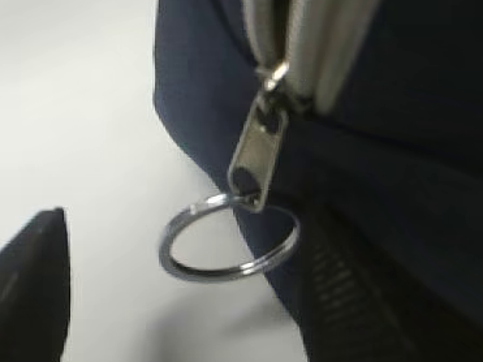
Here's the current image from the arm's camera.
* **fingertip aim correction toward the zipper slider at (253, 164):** 0.5 in to the right / 0.7 in up.
